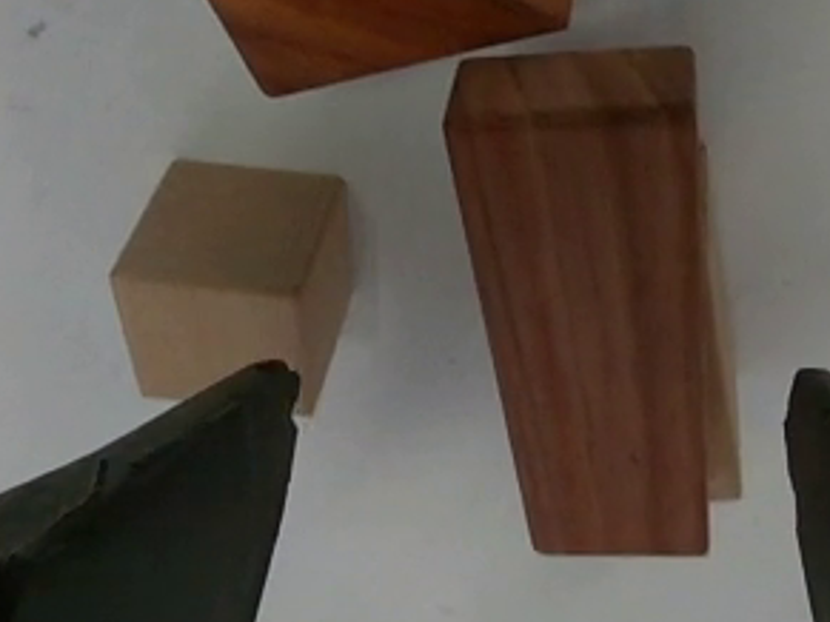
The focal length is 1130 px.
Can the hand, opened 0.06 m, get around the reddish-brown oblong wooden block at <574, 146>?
yes
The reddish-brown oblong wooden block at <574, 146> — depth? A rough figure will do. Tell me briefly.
Depth: 0.13 m.
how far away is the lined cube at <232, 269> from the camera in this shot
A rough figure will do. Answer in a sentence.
The depth is 0.17 m.
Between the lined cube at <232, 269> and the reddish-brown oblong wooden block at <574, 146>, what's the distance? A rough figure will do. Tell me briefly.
About 0.07 m.
